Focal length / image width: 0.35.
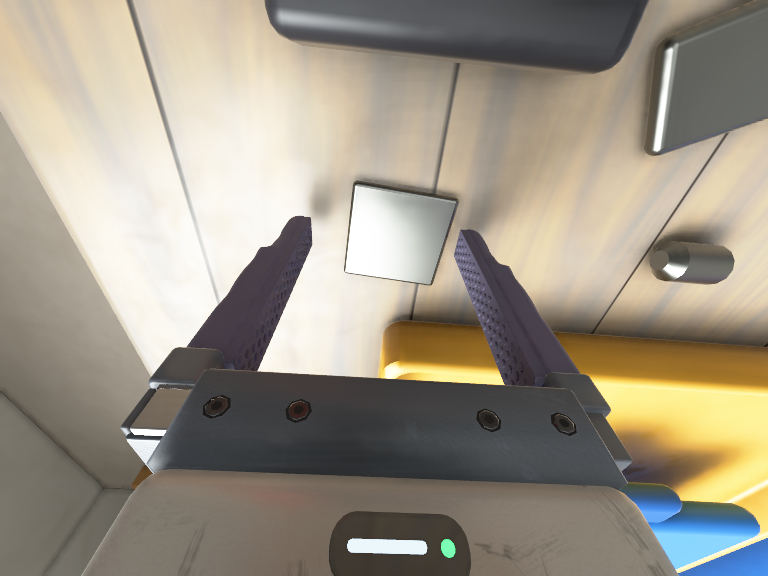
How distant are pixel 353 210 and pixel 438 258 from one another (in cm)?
6.0

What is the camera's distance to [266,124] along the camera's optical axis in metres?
0.148

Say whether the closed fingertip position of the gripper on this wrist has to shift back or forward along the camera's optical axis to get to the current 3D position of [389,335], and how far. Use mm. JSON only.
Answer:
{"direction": "forward", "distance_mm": 42}

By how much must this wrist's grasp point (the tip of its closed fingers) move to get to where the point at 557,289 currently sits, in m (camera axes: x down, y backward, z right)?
(0.030, -0.037, 0.118)

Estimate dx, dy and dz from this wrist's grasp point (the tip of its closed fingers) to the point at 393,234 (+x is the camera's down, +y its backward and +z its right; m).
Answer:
(-0.003, -0.010, 0.005)

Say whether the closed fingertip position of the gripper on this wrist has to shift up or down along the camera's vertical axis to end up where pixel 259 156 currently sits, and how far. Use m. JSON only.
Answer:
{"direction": "up", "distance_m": 0.041}

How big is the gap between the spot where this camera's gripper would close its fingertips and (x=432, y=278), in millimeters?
47

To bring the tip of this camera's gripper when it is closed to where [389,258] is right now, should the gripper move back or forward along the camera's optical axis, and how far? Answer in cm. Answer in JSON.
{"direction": "forward", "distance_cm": 1.9}

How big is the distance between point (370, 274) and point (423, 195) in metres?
0.060

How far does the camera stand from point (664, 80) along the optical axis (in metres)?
0.128

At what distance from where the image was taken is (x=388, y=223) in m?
0.172

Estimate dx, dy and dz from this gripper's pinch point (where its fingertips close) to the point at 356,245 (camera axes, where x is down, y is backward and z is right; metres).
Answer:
(0.003, -0.014, -0.017)

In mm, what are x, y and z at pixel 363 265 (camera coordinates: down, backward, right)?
(-14, -188, -13)

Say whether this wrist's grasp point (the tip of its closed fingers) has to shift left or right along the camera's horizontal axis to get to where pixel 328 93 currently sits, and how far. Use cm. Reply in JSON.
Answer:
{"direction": "left", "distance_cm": 2.7}

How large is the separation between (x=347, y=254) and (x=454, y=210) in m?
0.069

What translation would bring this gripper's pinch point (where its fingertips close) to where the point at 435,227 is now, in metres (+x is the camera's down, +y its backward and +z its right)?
(-0.007, -0.007, 0.029)

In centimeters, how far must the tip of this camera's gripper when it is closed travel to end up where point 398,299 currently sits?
5.8

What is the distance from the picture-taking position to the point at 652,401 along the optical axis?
264 mm

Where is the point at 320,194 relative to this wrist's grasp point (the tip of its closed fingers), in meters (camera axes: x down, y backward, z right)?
(-0.024, -0.002, -0.037)

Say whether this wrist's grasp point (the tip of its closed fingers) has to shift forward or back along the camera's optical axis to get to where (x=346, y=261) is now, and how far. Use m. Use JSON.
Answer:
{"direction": "forward", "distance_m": 0.021}
